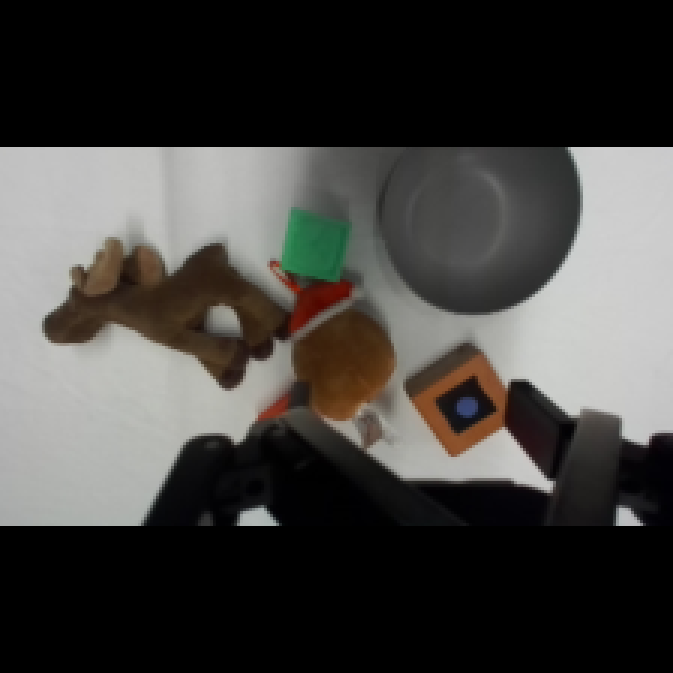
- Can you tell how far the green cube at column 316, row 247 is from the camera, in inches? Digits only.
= 13.2
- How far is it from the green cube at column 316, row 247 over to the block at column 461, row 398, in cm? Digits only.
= 21.6
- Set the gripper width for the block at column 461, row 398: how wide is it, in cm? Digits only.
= 8.5
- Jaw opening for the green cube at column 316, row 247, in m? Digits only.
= 0.055
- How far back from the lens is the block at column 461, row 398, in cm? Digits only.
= 38.5
